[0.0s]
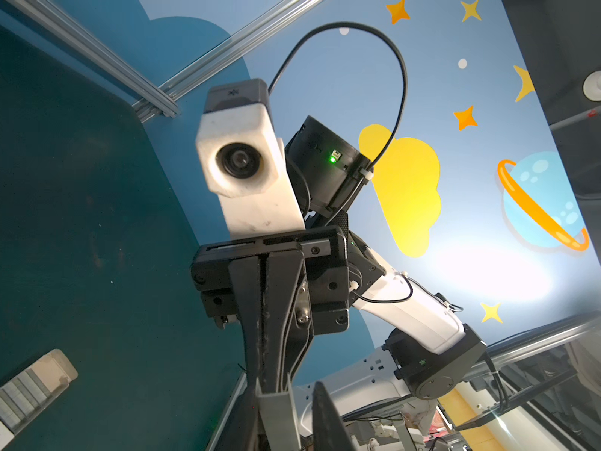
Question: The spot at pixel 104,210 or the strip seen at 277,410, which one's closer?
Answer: The strip seen at 277,410.

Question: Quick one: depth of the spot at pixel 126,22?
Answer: 48.6 centimeters.

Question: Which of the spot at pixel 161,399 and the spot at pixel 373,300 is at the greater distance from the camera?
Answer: The spot at pixel 161,399.

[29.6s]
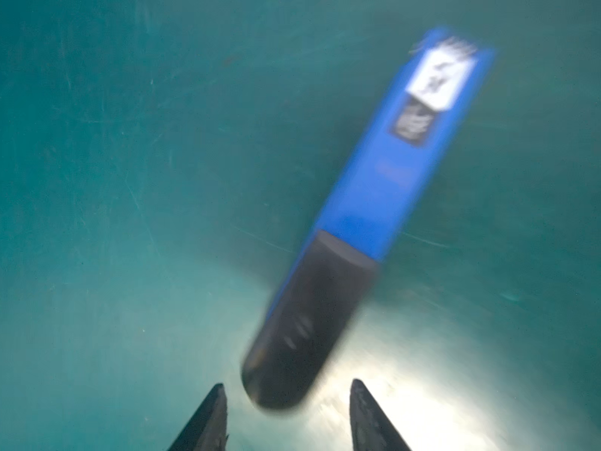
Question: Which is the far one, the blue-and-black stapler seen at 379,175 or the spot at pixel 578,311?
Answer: The spot at pixel 578,311.

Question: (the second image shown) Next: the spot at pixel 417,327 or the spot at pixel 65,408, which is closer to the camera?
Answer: The spot at pixel 417,327.

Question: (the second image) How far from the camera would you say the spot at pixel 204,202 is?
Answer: 15.4 centimeters.

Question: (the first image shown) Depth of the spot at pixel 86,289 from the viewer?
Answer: 31.2 centimeters.

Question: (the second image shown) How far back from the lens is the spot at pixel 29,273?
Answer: 17.8 centimeters.

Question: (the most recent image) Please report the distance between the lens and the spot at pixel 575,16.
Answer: 12.4 centimeters.

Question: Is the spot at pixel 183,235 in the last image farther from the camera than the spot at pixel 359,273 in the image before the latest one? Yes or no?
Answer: No.

